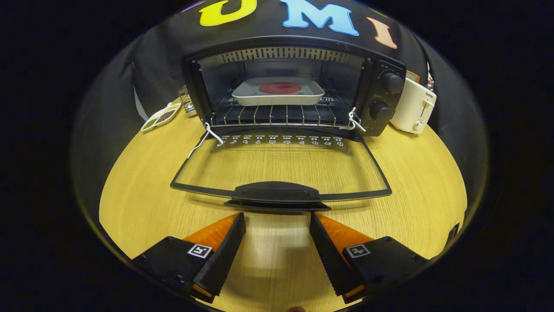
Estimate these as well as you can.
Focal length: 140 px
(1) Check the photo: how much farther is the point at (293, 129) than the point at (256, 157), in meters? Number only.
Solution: 0.033
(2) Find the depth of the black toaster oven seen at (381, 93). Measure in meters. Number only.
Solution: 0.148
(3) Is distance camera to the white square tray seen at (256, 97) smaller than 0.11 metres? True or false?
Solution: False
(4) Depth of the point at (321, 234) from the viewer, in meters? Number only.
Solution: 0.099
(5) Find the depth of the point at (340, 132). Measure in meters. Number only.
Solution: 0.218
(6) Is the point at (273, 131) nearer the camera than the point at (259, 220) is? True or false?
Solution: False
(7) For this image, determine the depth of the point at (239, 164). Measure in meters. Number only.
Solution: 0.187
